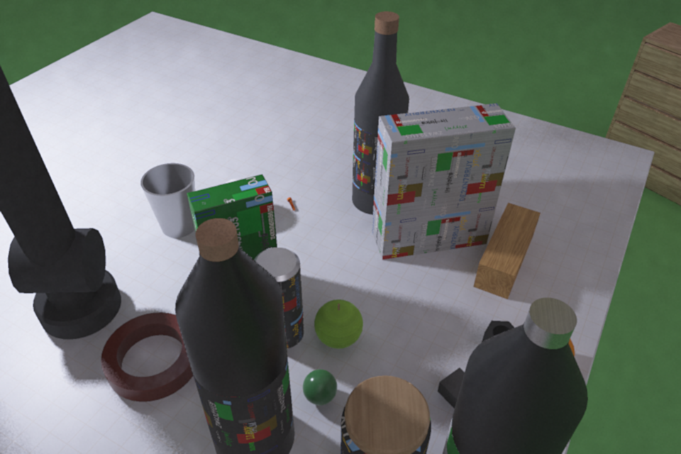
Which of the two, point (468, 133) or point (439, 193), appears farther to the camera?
point (439, 193)

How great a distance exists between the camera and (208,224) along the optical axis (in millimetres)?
440

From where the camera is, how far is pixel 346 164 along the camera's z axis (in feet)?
3.303

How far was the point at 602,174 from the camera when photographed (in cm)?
99.4

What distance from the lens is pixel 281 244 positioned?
2.838 ft

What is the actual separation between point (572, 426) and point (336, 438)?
30.6cm

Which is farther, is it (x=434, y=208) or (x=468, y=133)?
(x=434, y=208)

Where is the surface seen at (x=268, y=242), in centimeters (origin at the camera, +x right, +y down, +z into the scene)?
(-9.1, 2.0, 74.2)

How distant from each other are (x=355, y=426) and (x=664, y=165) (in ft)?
6.005

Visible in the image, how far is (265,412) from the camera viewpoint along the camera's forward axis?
0.541 m

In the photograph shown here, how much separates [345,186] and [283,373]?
18.82 inches

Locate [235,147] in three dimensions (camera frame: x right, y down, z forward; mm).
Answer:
(-187, -140, 1041)

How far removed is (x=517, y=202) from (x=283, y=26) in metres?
2.325

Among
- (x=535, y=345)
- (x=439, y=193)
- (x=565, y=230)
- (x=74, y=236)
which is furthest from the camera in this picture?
(x=565, y=230)

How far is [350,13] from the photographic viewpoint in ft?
10.153

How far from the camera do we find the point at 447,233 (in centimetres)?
83.3

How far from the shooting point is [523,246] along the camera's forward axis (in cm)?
79.9
